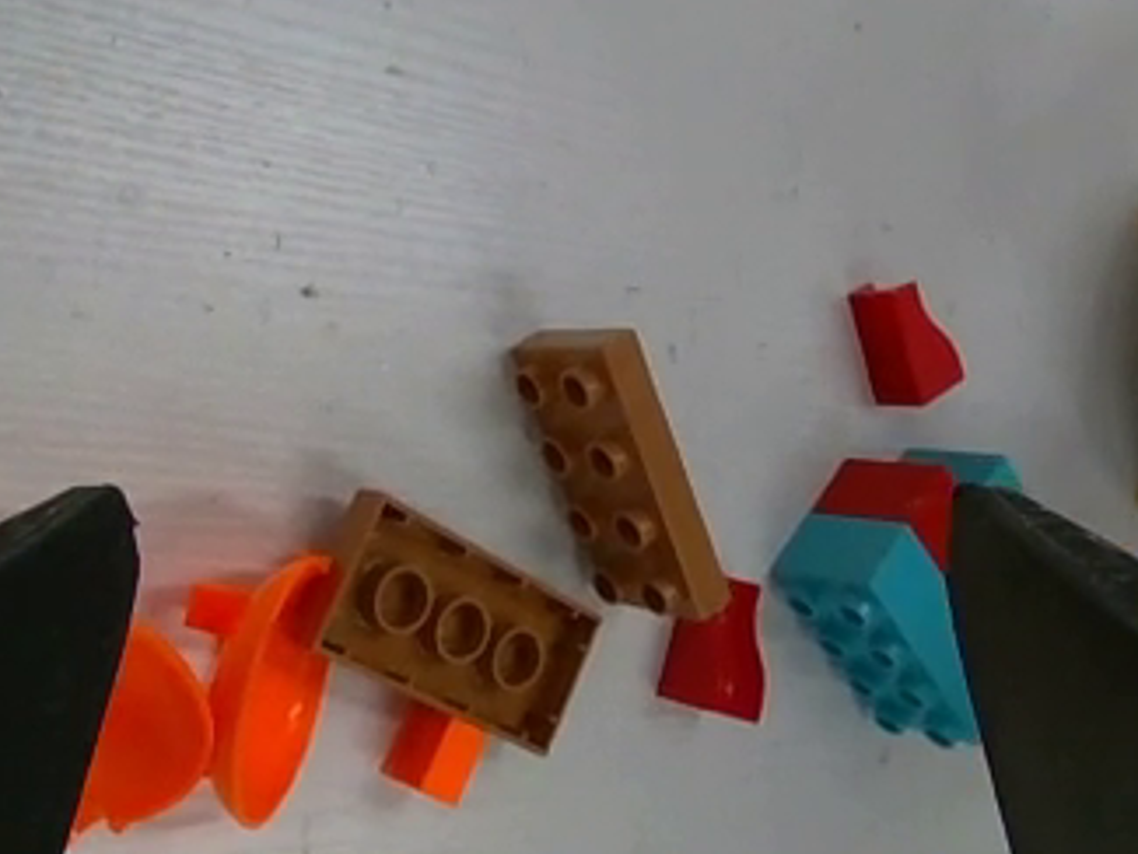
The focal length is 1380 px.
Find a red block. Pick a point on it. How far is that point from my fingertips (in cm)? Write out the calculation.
Where the fingertips would meet: at (530, 515), depth ≈ 14.9 cm
Red block: at (912, 362), depth ≈ 35.0 cm
Forward = object depth - fingertip depth = 35.0 - 14.9 = 20.1 cm
Right of the fingertips ≈ 9.0 cm
Down from the fingertips ≈ -1.7 cm
Distance = √(forward² + right² + down²) = √(20.1² + 9.0² + (-1.7)²) = 22.1 cm
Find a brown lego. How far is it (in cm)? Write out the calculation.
Position in the image: (586, 383)
Edges: (566, 334), (669, 613)
Size in the image = √((669 - 566)² + (613 - 334)²) = 297 px
Physical size ≈ 6.2 cm
Depth = focal length × physical size / size in the image = 1380 × 6.2 / 297 = 28.8 cm
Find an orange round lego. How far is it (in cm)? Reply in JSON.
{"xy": [159, 733], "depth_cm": 22.5}
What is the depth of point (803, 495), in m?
0.347
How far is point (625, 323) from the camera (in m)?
0.312
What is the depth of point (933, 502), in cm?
33.1
